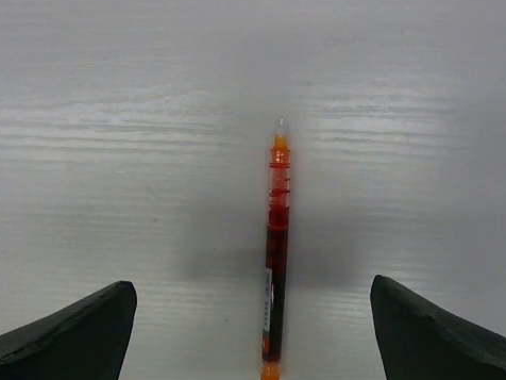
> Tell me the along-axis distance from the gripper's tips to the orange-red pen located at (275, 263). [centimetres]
Looks like 3.1 cm.
